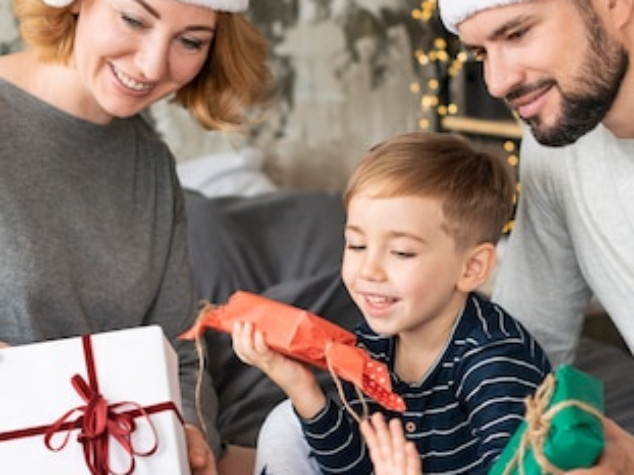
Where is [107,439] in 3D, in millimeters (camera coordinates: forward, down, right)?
(1638, 220, -229)

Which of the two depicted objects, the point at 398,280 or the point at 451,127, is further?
the point at 451,127

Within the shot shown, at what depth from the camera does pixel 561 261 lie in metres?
2.11

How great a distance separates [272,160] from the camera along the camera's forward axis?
377 cm

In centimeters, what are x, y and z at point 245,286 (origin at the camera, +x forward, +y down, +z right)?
(289, 9, -14)

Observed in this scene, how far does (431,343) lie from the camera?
1.98 m

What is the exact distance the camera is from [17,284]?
75.8 inches

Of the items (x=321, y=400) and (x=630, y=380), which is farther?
(x=630, y=380)

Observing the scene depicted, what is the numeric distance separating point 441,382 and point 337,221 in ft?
3.96

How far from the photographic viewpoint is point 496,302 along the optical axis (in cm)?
219

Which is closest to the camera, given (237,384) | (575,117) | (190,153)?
(575,117)

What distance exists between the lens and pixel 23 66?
81.2 inches

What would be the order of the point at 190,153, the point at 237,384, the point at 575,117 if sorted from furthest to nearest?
the point at 190,153, the point at 237,384, the point at 575,117

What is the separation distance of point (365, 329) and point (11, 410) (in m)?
0.64

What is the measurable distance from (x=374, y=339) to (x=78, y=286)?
0.40 metres

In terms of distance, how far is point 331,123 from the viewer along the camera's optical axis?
12.5ft

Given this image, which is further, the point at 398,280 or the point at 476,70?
the point at 476,70

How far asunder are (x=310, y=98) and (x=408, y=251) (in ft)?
6.14

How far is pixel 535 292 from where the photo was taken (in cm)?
212

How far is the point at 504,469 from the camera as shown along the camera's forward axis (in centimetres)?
151

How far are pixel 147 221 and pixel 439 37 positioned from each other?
6.32 feet

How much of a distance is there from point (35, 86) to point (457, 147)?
0.57 metres

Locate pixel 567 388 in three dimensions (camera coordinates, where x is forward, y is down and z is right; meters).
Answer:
(1.46, 0.14, 0.24)
